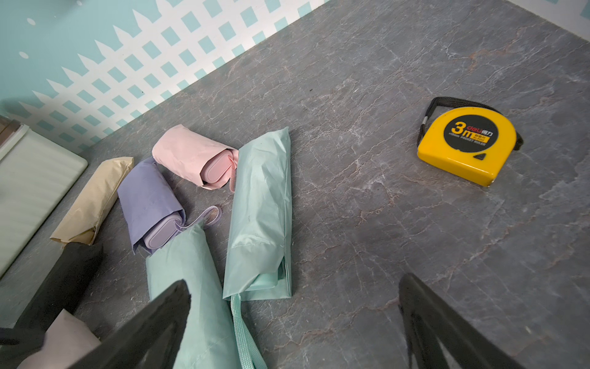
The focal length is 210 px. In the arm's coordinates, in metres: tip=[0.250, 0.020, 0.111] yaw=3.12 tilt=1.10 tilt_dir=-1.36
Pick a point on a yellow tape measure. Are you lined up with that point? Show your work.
Yellow tape measure: at (466, 145)
Spot straight below the gripper: (341, 310)
Gap right in the image ~ 0.122 m
Gap up in the image ~ 0.106 m
Image right, in the arm's axes = (cos(yaw), sin(yaw)) = (cos(3.12), sin(3.12)) = (-1.000, 0.022)
Image up, in the arm's axes = (-sin(yaw), cos(yaw)) = (-0.022, -1.000)
Move = gap right * image right + gap up * image up = 0.122 * (-1.000, 0.022) + 0.106 * (-0.022, -1.000) = (-0.124, -0.103) m
New position = tip + move = (0.250, 0.020) + (-0.124, -0.103) = (0.126, -0.083) m
Length of the move = sqrt((-0.124)**2 + (-0.103)**2) = 0.161 m
Lined up (within 0.02 m)? 0.161 >= 0.02, so no
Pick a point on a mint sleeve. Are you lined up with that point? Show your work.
Mint sleeve: at (261, 220)
Spot straight below the gripper: (341, 310)
Gap right in the image ~ -0.057 m
Gap up in the image ~ 0.068 m
Image right, in the arm's axes = (cos(yaw), sin(yaw)) = (cos(3.12), sin(3.12)) = (-1.000, 0.022)
Image up, in the arm's axes = (-sin(yaw), cos(yaw)) = (-0.022, -1.000)
Move = gap right * image right + gap up * image up = -0.057 * (-1.000, 0.022) + 0.068 * (-0.022, -1.000) = (0.056, -0.069) m
New position = tip + move = (0.250, 0.020) + (0.056, -0.069) = (0.306, -0.049) m
Length of the move = sqrt(0.056**2 + (-0.069)**2) = 0.089 m
Lined up (within 0.02 m)? 0.089 >= 0.02, so no
